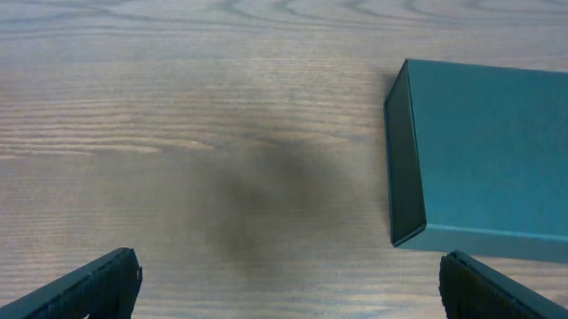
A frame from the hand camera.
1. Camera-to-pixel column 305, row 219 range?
32 centimetres
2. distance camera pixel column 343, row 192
34 centimetres
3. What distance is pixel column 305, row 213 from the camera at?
33 centimetres
